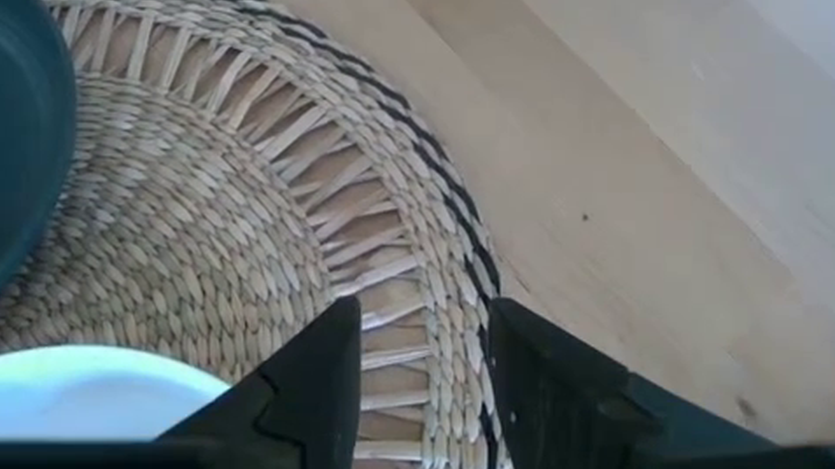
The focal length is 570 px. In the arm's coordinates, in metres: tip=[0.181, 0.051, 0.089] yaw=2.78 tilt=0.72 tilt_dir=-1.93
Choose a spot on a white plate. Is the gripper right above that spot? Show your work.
White plate: pixel (62, 392)
Going straight down, the gripper lands at: (412, 380)
Offset right in the picture ≈ -0.115 m
Offset up in the picture ≈ -0.006 m
Picture right, in the arm's axes = (cos(yaw), sin(yaw)) = (cos(2.78), sin(2.78)) = (-0.935, 0.354)
Picture up, in the arm's axes = (-sin(yaw), cos(yaw)) = (-0.354, -0.935)
Move = offset right × picture right + offset up × picture up = -0.115 × (-0.935, 0.354) + (-0.006) × (-0.354, -0.935) = (0.110, -0.035) m
Goal = tip + move = (0.181, 0.051) + (0.110, -0.035) = (0.291, 0.016) m
Distance to move = √(0.110² + (-0.035)²) = 0.115 m
Lined up (within 0.02 m)? 0.115 ≥ 0.02, so no
